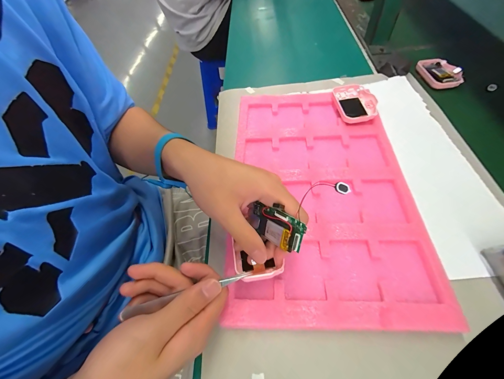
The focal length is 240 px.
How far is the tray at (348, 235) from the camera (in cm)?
32.8
